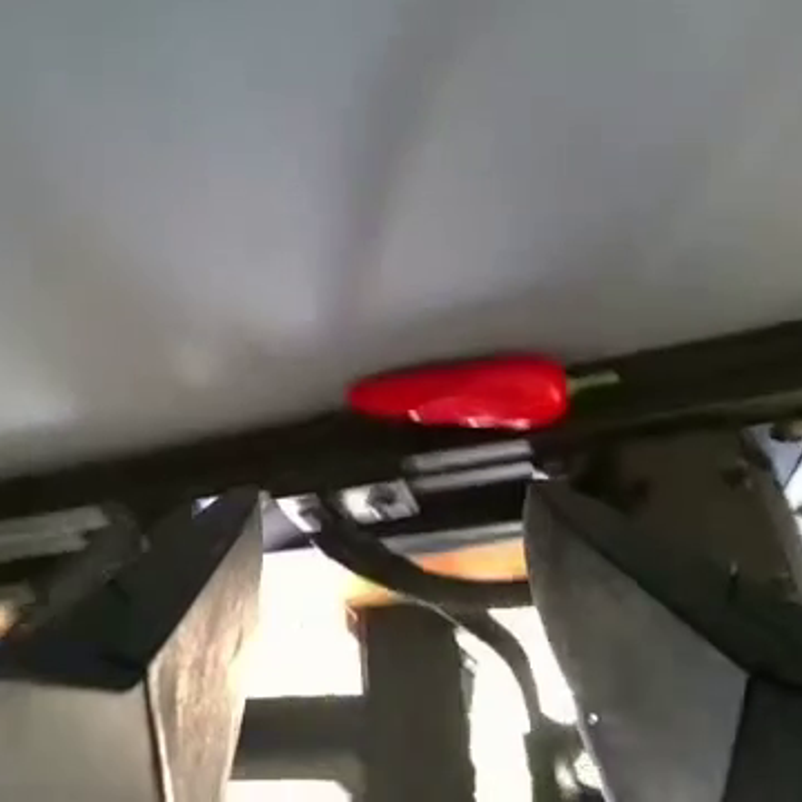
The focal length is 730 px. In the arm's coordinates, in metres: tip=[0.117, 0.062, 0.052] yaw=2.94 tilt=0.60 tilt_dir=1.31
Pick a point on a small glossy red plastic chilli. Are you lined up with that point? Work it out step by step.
Small glossy red plastic chilli: at (506, 390)
Going straight down, the gripper lands at: (383, 226)
Offset right in the image ≈ 0.033 m
Offset up in the image ≈ -0.041 m
Image right, in the arm's axes = (cos(yaw), sin(yaw)) = (cos(2.94), sin(2.94)) = (-0.980, 0.200)
Image up, in the arm's axes = (-sin(yaw), cos(yaw)) = (-0.200, -0.980)
Move = offset right × image right + offset up × image up = 0.033 × (-0.980, 0.200) + (-0.041) × (-0.200, -0.980) = (-0.024, 0.047) m
Target = tip + move = (0.117, 0.062) + (-0.024, 0.047) = (0.093, 0.109) m
Distance to move = √((-0.024)² + 0.047²) = 0.053 m
Lined up (within 0.02 m)? 0.053 ≥ 0.02, so no
